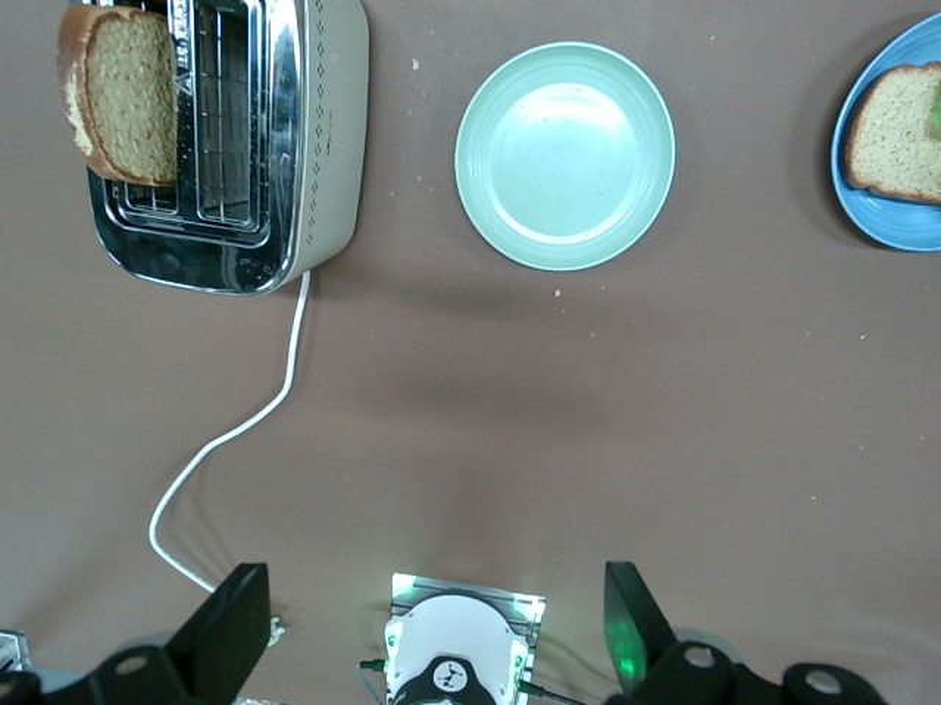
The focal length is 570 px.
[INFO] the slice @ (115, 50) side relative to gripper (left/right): left
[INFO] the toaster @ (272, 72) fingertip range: 33.9 centimetres
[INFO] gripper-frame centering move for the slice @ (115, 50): left by 20.8 centimetres / up by 23.2 centimetres
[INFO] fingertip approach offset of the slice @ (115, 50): 19.8 centimetres
